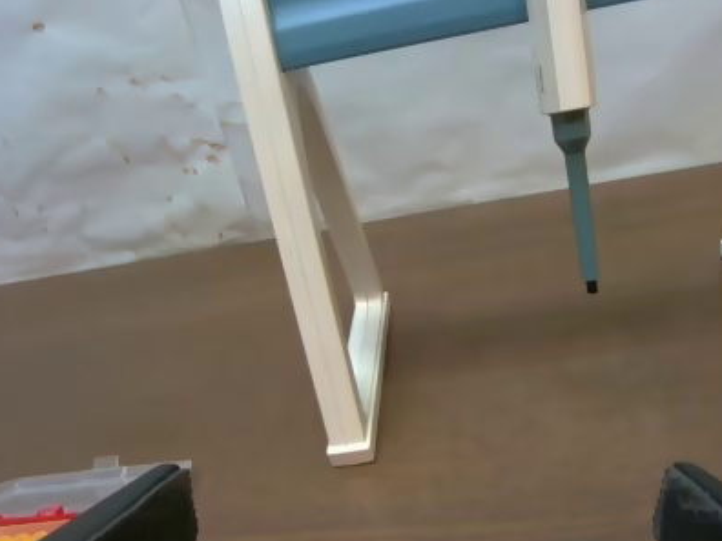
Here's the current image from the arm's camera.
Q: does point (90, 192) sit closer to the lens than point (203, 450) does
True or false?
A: False.
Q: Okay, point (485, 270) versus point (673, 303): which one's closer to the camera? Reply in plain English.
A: Looking at point (485, 270) and point (673, 303), the camera sits closer to point (673, 303).
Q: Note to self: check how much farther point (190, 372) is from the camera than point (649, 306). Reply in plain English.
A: The depth gap between point (649, 306) and the farther point (190, 372) is 0.073 m.
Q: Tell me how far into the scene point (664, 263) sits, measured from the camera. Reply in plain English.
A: From the lens, point (664, 263) is about 0.434 m away.
